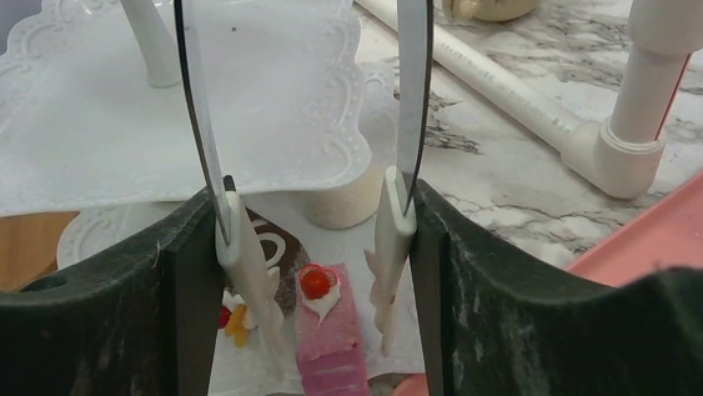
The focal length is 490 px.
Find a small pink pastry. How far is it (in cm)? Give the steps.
Pixel: (330, 350)
Edge pixels: (297, 340), (359, 330)
Span in pixels = √((359 - 297)² + (340 - 330)²) = 63 px
Real span ≈ 2.7 cm
Depth = focal length · real span / span in pixels = 490 · 2.7 / 63 = 21.0 cm
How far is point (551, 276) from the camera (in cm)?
7.7
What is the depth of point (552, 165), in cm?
32.3
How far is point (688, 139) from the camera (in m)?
0.317
